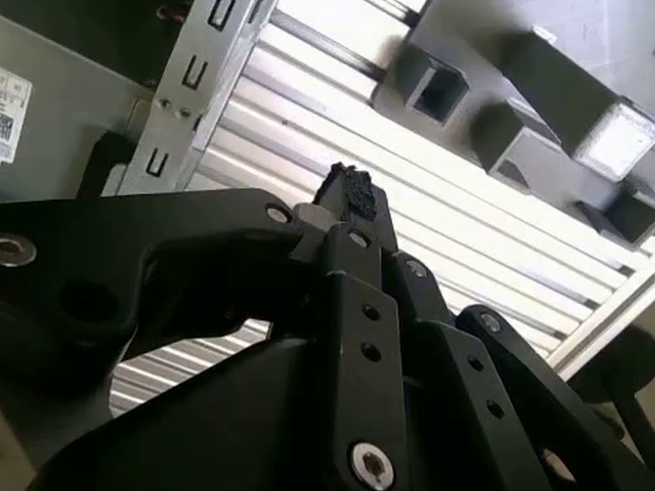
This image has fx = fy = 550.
What's the distance to the spot at pixel x=245, y=204 from the camera position? Tell me briefly.
=> Roughly 10.8 cm from the viewpoint.
I need to know which is nearer the camera, the spot at pixel x=467, y=179 or the spot at pixel x=153, y=215. Tell me briefly.
=> Going with the spot at pixel x=153, y=215.
which is nearer, the spot at pixel x=501, y=369 or the spot at pixel x=566, y=355
Answer in a sentence.
=> It's the spot at pixel x=501, y=369.
Can you see whether the spot at pixel x=618, y=395 or the spot at pixel x=280, y=129 is farther from the camera? Tell me briefly.
=> Looks like the spot at pixel x=618, y=395.
I'd like to know the distance between the spot at pixel x=280, y=129 and the spot at pixel x=618, y=395. Tell me briefly.
=> About 160.3 cm, straight-line.
